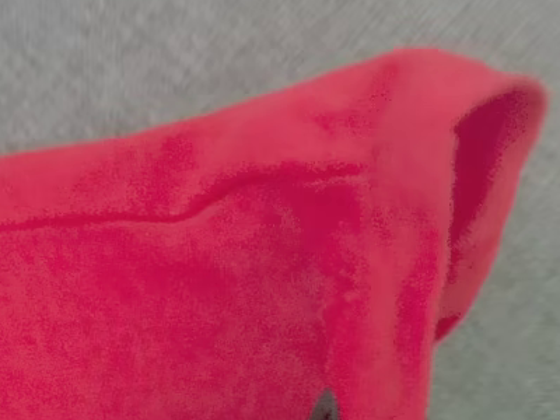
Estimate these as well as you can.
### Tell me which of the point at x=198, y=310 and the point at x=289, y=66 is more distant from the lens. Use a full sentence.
Of the point at x=198, y=310 and the point at x=289, y=66, the one sitting further away is the point at x=289, y=66.

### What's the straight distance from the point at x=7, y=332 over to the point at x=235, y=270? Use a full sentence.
The point at x=7, y=332 and the point at x=235, y=270 are 48 millimeters apart.

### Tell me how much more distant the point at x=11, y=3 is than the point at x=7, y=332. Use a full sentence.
The depth gap between the point at x=7, y=332 and the farther point at x=11, y=3 is 27 millimeters.

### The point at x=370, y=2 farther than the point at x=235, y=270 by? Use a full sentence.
In this image, the point at x=370, y=2 is behind the point at x=235, y=270 by roughly 31 millimeters.

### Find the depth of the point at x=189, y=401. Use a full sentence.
The point at x=189, y=401 lies at roughly 138 millimeters from the camera.

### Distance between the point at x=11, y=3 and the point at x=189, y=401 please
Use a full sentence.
distance from the point at x=11, y=3 to the point at x=189, y=401 is roughly 102 millimeters

